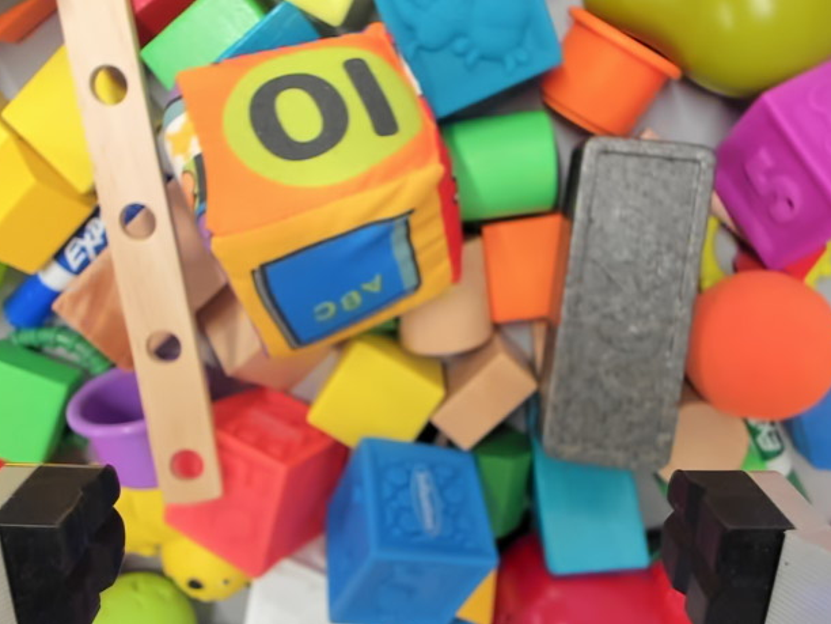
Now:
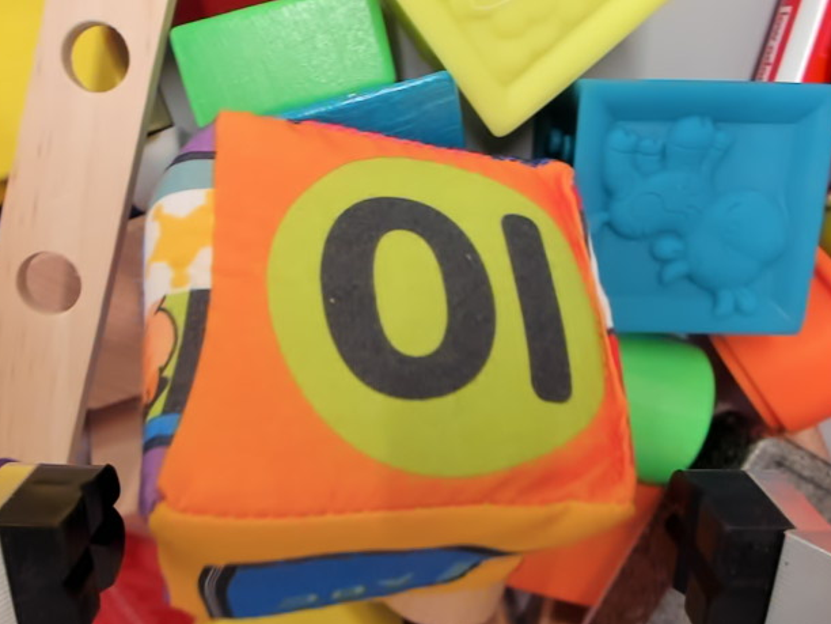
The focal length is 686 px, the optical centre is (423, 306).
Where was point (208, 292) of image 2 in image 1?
[201, 154]
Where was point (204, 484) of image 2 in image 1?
[226, 222]
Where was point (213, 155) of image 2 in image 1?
[181, 96]
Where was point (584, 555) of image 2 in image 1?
[535, 278]
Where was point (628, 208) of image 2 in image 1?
[425, 32]
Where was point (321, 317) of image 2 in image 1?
[257, 141]
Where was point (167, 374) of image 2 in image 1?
[195, 191]
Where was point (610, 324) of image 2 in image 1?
[419, 92]
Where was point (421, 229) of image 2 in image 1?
[297, 85]
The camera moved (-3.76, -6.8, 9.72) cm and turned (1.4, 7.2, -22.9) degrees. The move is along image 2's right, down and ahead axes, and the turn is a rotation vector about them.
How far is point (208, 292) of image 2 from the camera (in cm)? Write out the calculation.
In image 1: (201, 154)
Lens distortion: small
Without the rotation = (201, 154) rotated by (-1.4, -7.2, 22.9) degrees = (184, 71)
Disparity in y = 71 - 292 = -221 px
Pixels from centre = 71 - 306 = -235 px
Depth = (focal length * move down - pixels from centre * move ahead) / disparity = (686 * (-6.8) - (-235) * 9.72) / (-221) = (-4664.8 - (-2284.2)) / (-221) = -2380.6 / (-221) = 10.8 cm
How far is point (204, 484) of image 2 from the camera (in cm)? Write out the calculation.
In image 1: (226, 222)
Lens distortion: small
Without the rotation = (226, 222) rotated by (-1.4, -7.2, 22.9) degrees = (180, 145)
Disparity in y = 145 - 484 = -339 px
Pixels from centre = 145 - 306 = -161 px
Depth = (focal length * move down - pixels from centre * move ahead) / disparity = (686 * (-6.8) - (-161) * 9.72) / (-339) = (-4664.8 - (-1564.92)) / (-339) = -3099.88 / (-339) = 9.1 cm
